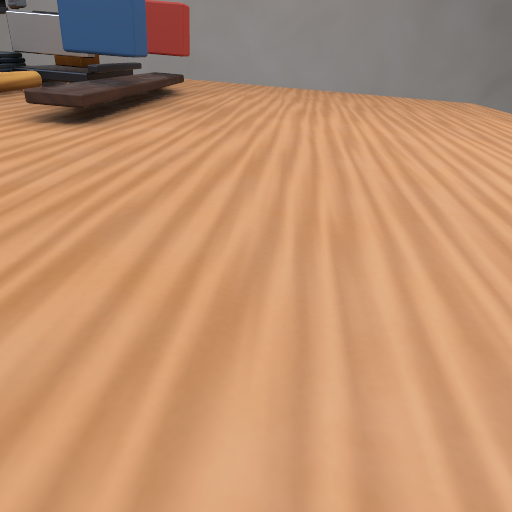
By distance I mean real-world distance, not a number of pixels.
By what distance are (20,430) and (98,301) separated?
0.170ft

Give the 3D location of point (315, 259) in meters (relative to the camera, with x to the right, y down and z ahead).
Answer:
(0.026, 0.002, 0.176)

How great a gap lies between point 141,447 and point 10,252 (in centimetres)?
11.3

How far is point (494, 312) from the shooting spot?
0.148 meters

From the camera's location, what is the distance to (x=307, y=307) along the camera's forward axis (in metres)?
0.142

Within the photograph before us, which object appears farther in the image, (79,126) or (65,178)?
(79,126)

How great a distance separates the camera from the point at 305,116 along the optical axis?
0.586 m

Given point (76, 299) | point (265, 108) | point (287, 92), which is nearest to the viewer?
point (76, 299)

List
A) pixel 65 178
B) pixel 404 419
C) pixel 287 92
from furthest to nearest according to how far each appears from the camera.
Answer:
pixel 287 92, pixel 65 178, pixel 404 419

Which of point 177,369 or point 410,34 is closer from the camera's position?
point 177,369

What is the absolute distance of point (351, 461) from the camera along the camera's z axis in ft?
0.291

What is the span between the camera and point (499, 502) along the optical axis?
0.083 metres

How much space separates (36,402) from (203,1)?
2.049 meters

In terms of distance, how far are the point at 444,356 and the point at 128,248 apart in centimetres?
12.8

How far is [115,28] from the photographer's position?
46.7 cm

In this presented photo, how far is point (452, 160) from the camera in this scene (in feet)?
1.263

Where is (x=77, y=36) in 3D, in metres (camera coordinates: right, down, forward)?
(-0.212, -0.260, 0.474)

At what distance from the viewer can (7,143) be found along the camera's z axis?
1.041ft

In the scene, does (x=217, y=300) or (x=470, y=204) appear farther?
(x=470, y=204)

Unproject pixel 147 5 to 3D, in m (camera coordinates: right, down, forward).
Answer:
(-0.180, -0.415, 0.662)

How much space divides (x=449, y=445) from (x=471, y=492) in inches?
0.45

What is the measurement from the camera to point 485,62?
5.879ft

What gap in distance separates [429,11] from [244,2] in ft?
2.633
